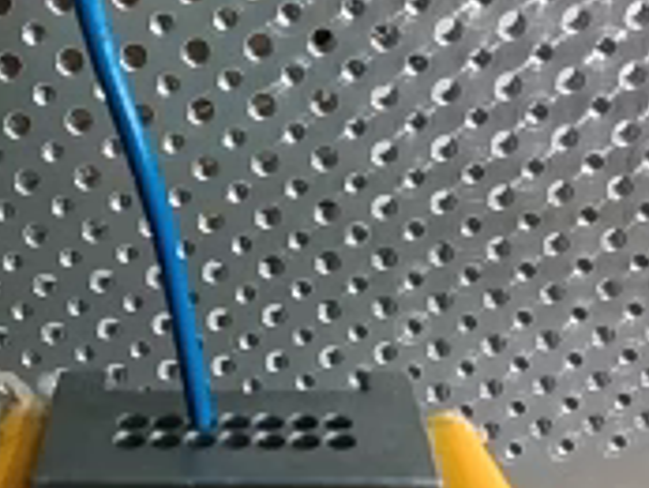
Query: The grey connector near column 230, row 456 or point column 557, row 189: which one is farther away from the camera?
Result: Point column 557, row 189
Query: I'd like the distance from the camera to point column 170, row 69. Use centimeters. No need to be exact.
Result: 36 centimeters
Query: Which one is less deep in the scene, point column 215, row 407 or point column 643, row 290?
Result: Point column 215, row 407
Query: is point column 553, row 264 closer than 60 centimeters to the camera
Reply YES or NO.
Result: YES
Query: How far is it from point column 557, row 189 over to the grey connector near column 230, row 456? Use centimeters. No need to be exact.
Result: 30 centimeters
